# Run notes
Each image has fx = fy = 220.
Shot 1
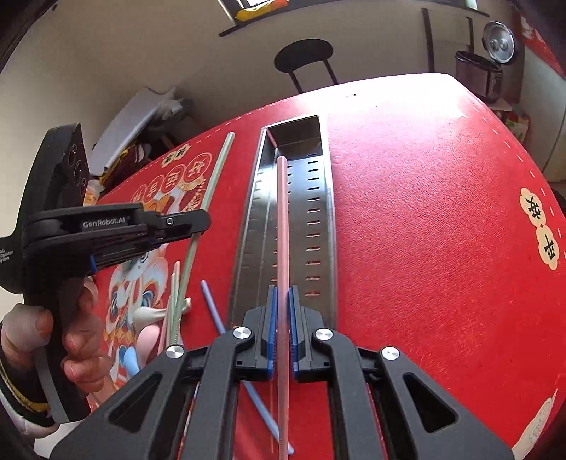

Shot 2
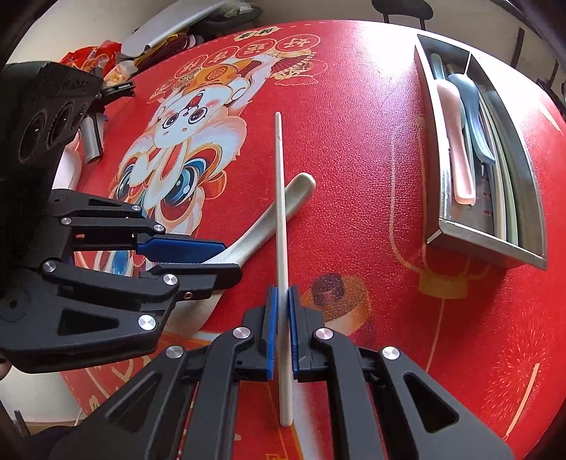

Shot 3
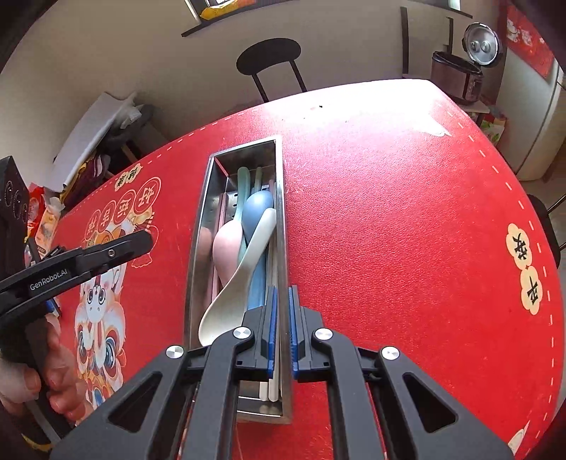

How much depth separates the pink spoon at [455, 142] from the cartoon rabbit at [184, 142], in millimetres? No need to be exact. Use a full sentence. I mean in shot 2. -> With the pink spoon at [455, 142] set to zero depth, the cartoon rabbit at [184, 142] sits at 91 millimeters.
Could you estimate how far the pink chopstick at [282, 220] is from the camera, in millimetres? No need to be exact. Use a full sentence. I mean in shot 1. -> Relative to the camera, the pink chopstick at [282, 220] sits at a depth of 134 millimeters.
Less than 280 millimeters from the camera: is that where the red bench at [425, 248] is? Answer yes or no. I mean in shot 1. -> yes
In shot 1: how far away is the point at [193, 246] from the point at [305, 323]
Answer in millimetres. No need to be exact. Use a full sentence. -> The 3D distance between the point at [305, 323] and the point at [193, 246] comes to 120 millimeters.
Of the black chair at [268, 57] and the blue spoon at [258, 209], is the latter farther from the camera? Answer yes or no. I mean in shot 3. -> no
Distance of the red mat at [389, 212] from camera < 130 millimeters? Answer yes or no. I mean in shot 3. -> no
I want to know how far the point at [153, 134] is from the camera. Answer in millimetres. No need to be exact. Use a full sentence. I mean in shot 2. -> The distance between the camera and the point at [153, 134] comes out to 244 millimeters.
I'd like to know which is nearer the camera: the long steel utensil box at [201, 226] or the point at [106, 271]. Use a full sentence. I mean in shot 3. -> For the long steel utensil box at [201, 226] versus the point at [106, 271], closer to the camera is the point at [106, 271].
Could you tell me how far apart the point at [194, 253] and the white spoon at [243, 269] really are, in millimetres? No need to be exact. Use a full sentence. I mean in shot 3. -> Measured point to point, the point at [194, 253] and the white spoon at [243, 269] are 54 millimeters apart.
